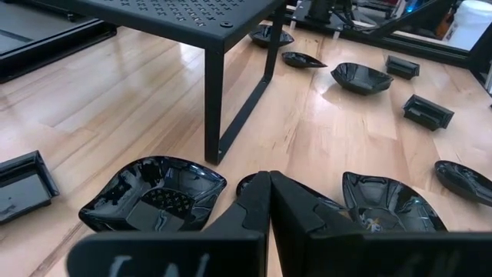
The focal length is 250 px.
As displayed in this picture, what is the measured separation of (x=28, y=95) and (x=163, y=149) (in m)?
0.20

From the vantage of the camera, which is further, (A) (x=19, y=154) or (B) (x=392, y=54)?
(B) (x=392, y=54)

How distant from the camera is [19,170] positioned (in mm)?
223

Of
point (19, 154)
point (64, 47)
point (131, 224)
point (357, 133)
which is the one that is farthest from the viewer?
point (64, 47)

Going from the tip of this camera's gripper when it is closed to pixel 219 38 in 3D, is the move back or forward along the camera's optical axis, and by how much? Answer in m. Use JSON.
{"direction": "forward", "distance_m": 0.055}

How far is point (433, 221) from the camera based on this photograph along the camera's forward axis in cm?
19.5

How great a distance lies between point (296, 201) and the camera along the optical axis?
2.89 inches

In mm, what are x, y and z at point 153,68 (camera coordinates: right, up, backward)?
(-150, 115, -394)

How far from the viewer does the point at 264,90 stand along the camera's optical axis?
387mm

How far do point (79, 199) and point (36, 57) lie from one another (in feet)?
0.95

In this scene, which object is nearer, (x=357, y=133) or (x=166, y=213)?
(x=166, y=213)

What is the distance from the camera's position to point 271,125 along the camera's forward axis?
32.5 centimetres

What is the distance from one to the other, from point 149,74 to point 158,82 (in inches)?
1.08

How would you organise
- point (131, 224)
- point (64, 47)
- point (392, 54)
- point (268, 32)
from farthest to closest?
point (392, 54), point (268, 32), point (64, 47), point (131, 224)

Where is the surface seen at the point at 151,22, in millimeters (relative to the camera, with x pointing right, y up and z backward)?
(-68, 84, -174)

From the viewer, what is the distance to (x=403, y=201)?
21.8cm

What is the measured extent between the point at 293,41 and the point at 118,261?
1.765 ft

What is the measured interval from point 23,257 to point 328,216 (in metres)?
0.23

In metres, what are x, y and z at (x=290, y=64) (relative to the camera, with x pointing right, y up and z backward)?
(0.079, 0.142, -0.458)

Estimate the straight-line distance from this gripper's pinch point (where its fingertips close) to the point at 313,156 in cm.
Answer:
19.6

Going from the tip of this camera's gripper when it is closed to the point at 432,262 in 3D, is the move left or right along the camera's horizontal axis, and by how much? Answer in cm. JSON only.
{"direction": "right", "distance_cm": 1.6}

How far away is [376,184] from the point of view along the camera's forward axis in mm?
235

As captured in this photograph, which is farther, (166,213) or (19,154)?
(19,154)

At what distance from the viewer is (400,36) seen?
60.2 cm

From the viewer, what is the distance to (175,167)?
0.20m

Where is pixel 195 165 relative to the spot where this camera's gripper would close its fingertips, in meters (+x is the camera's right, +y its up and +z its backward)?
(-0.054, -0.001, -0.099)

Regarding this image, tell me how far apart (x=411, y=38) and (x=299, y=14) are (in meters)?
0.28
